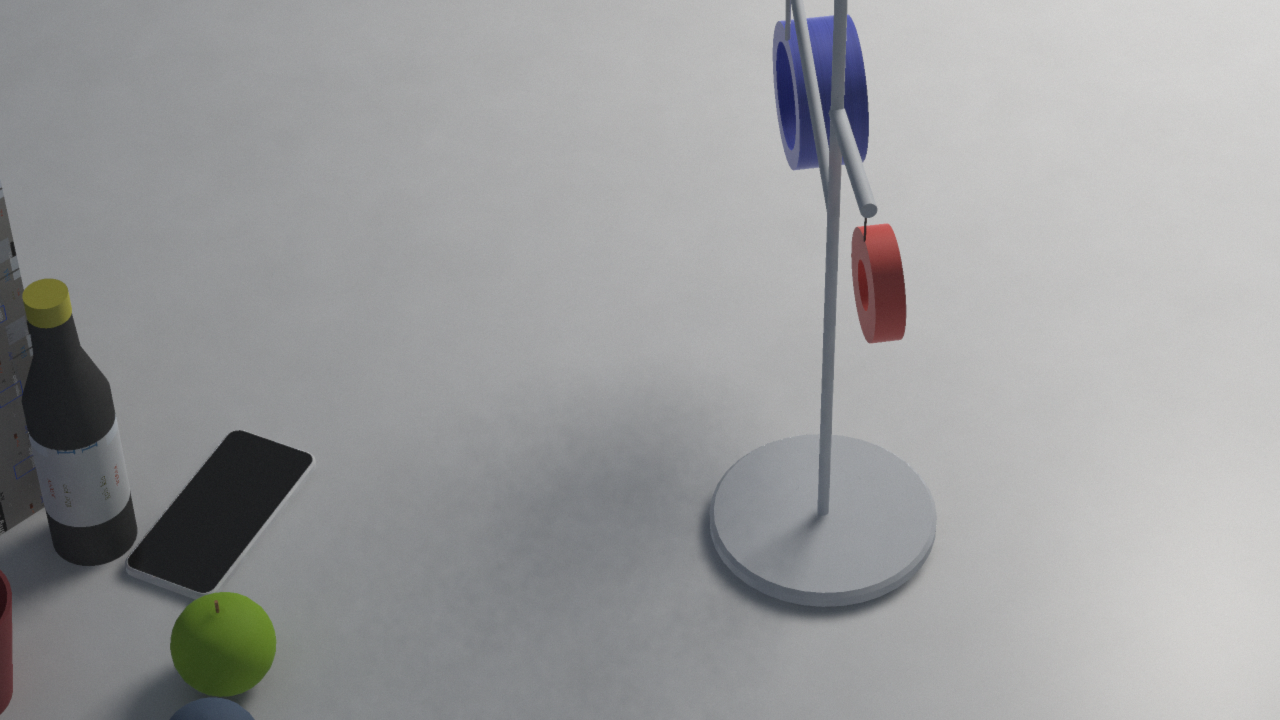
From the camera, how far is the phone seen at 220,515 in cm? 215 cm.
What's the depth of the bottle seen at 74,436 in this frame in cm? 204 cm.
Checking: how far is the spot at 46,423 from the phone seen at 220,515 in cm? 17 cm.
